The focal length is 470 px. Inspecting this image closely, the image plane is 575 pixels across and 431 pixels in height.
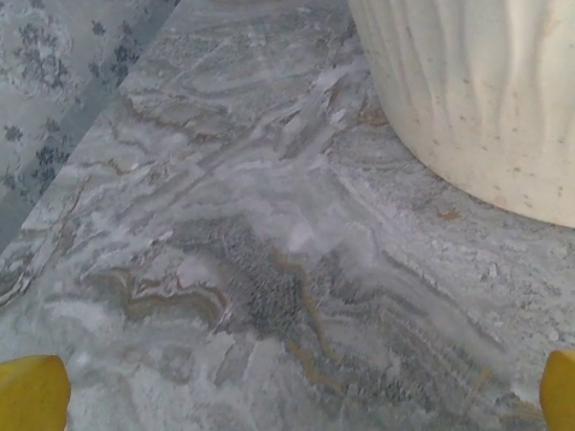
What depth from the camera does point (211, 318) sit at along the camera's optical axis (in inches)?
8.22

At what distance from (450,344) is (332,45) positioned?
19.5 centimetres

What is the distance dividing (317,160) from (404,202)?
0.052m

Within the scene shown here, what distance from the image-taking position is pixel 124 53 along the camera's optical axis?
15.97 inches

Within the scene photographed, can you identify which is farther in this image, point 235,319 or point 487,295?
point 235,319

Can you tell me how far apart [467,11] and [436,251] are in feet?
0.329

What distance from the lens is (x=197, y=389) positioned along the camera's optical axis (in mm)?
192

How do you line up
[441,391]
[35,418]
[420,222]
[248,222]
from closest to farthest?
[35,418] < [441,391] < [420,222] < [248,222]

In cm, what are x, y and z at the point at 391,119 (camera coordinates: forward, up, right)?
(22.5, 4.6, 5.0)

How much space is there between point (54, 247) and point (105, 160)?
6.3 cm

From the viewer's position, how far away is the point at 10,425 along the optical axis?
7.8cm

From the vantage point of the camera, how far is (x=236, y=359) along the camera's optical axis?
19.4 cm

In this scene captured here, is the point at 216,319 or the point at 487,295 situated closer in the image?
the point at 487,295

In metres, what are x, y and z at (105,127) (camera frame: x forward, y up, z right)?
(0.318, 0.060, -0.122)

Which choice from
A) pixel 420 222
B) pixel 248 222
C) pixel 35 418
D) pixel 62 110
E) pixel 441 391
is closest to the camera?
pixel 35 418

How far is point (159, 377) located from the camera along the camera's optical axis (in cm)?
20.1

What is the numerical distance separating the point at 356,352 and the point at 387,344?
12 mm

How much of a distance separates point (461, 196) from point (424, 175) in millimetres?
20

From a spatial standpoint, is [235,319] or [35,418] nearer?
[35,418]

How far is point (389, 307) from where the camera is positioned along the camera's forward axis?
0.185 meters

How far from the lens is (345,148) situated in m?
0.238

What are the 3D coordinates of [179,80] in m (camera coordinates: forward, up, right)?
(0.323, 0.093, -0.074)

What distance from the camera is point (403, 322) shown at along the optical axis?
0.591 feet
